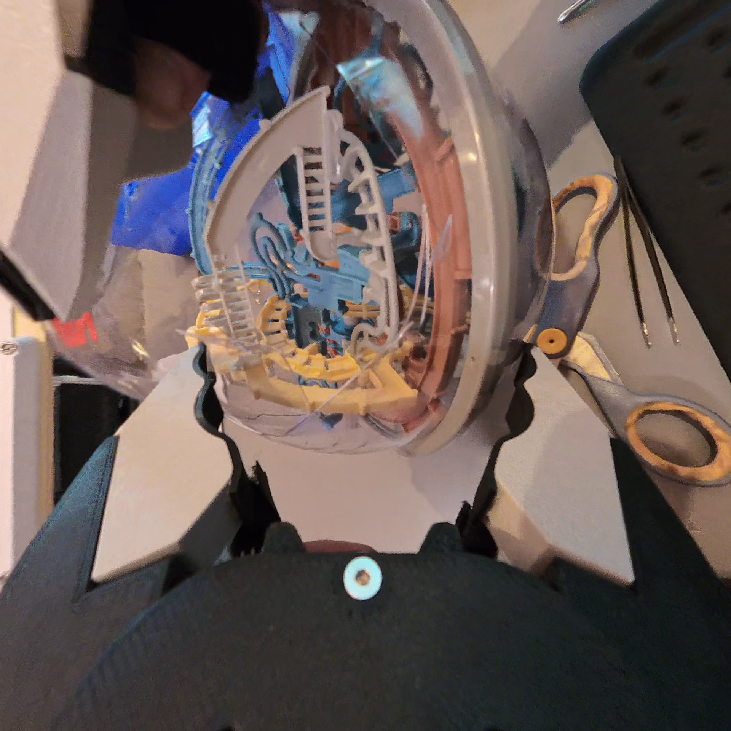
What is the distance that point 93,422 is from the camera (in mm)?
1123

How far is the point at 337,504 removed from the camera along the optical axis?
0.980ft

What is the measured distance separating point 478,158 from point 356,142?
39mm

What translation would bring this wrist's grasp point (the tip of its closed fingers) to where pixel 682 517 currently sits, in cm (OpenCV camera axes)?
(18.1, 10.2, 2.3)

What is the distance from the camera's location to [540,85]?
21.9cm

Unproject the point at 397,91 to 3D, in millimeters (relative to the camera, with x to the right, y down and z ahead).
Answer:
(9, -79, 89)

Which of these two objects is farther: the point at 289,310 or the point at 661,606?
the point at 289,310

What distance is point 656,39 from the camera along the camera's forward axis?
0.173 m

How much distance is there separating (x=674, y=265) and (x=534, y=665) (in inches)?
8.94

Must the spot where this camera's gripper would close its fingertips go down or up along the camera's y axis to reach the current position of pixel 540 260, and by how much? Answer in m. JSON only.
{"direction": "up", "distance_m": 0.023}

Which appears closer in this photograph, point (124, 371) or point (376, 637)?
point (376, 637)

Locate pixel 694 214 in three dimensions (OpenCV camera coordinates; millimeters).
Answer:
(176, -81, 164)

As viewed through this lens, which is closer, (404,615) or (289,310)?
(404,615)

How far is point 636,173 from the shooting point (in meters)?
0.182

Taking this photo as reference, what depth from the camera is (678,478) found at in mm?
171

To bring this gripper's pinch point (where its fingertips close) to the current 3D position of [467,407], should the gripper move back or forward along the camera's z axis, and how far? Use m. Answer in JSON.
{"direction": "back", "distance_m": 0.046}

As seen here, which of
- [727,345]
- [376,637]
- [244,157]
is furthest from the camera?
[727,345]

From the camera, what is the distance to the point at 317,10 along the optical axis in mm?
92

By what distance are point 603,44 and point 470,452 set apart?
0.289 metres

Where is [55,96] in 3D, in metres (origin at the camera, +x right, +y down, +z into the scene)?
(-0.058, -0.050, 0.057)

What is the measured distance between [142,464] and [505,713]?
0.264 feet

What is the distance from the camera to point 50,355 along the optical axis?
29.6cm

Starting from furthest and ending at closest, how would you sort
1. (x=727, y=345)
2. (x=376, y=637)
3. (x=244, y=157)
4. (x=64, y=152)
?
(x=727, y=345), (x=244, y=157), (x=64, y=152), (x=376, y=637)

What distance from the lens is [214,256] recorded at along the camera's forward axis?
0.400 ft

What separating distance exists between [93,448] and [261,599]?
1.461m

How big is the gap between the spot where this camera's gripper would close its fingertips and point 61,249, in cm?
10.8
